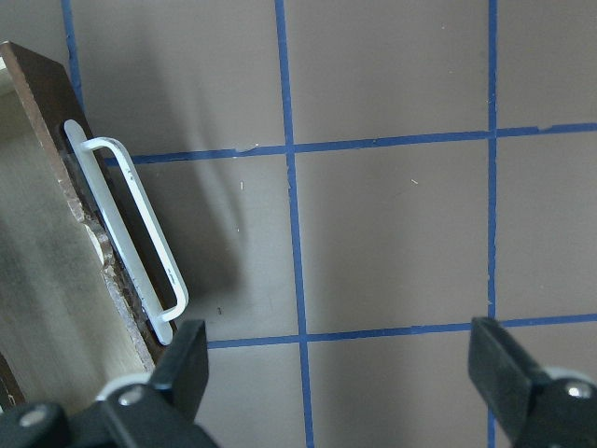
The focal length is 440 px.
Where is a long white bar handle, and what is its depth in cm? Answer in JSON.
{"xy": [84, 147], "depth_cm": 34.9}
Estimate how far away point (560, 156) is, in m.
0.51
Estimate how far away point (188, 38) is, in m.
0.49
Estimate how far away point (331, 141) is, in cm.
50.6
